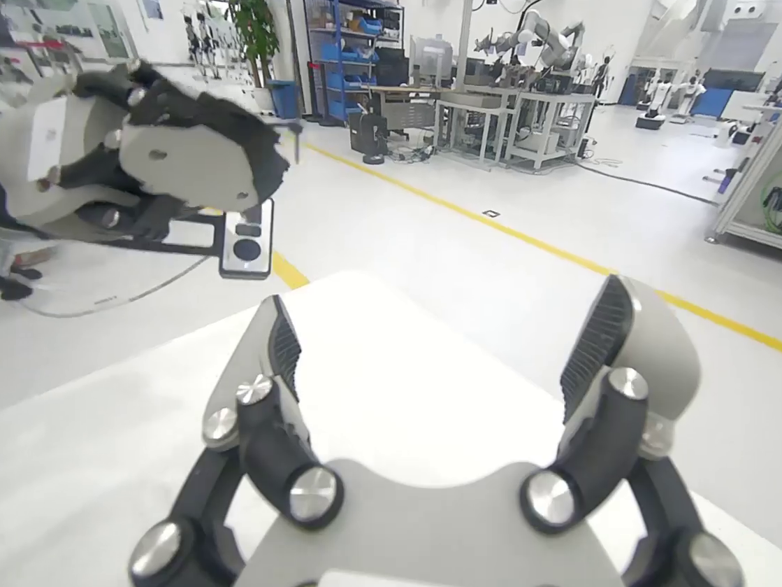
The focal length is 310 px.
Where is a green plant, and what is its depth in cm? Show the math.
Pixel: (247, 5)
Edge pixels: (234, 24), (272, 15)
Apparent span = sqrt((272 - 234)**2 + (24 - 15)**2) = 39 px
Physical span ~ 51.6 cm
Depth = focal length * physical span / apparent span = 310 * 51.6 / 39 = 410.2 cm
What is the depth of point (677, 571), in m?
0.055
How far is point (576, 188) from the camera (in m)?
3.318
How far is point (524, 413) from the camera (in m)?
0.397
